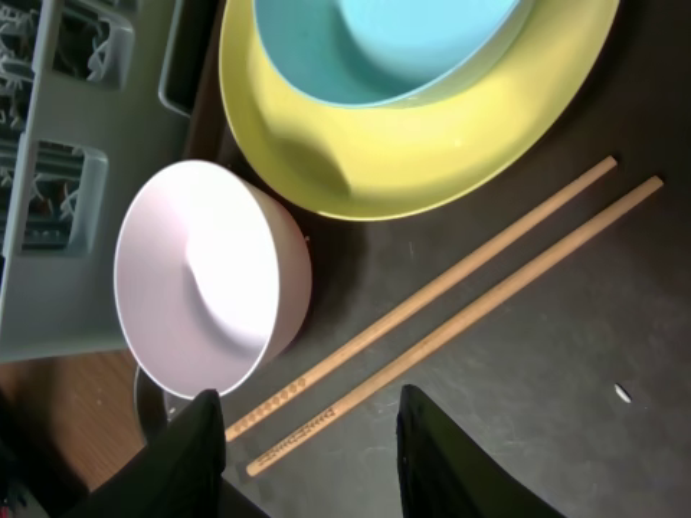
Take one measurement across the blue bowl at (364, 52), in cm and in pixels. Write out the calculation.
Actual span ≈ 9.5 cm
Edge pixels: (267, 53), (503, 53)
Span in the image = 503 - 267 = 236 px
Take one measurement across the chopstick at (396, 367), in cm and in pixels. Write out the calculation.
Actual span ≈ 24.5 cm
Edge pixels: (249, 474), (658, 179)
Span in the image = sqrt((658 - 249)^2 + (474 - 179)^2) = 504 px
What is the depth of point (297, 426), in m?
0.255
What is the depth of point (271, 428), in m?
0.265
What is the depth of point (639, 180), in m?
0.168
